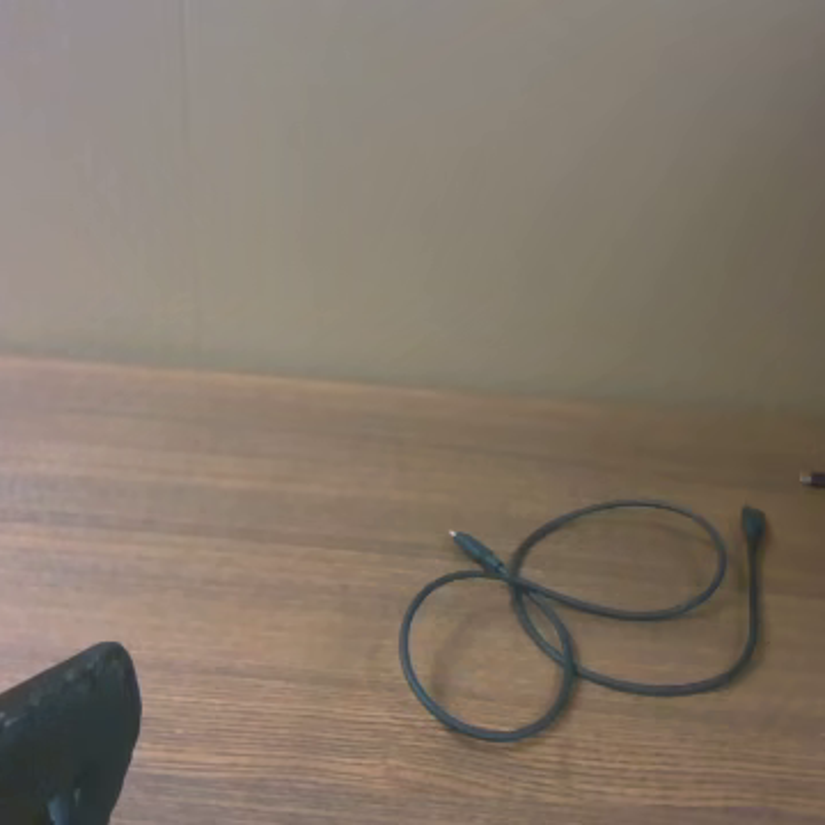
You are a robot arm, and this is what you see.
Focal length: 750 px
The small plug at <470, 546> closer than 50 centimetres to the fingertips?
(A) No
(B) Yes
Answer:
B
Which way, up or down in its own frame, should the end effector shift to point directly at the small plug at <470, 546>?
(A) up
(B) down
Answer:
B
